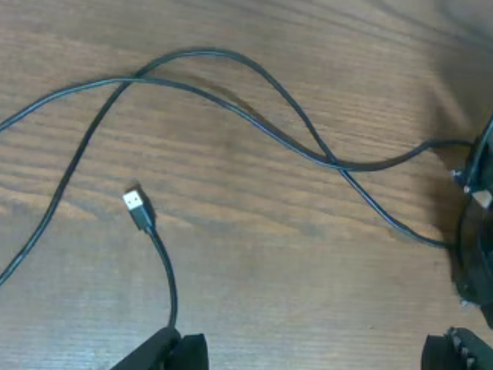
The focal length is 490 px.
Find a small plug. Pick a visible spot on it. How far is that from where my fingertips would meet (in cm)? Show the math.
Where the fingertips would meet: at (311, 356), depth ≈ 9.5 cm
Small plug: at (135, 199), depth ≈ 38.0 cm
Forward = object depth − fingertip depth = 38.0 − 9.5 = 28.5 cm
Right of the fingertips ≈ -13.8 cm
Down from the fingertips ≈ -2.1 cm
Straight-line distance = √(forward² + right² + down²) = √(28.5² + (-13.8)² + (-2.1)²) = 31.7 cm
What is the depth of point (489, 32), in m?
0.511
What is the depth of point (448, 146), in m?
0.473
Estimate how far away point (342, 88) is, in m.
0.453
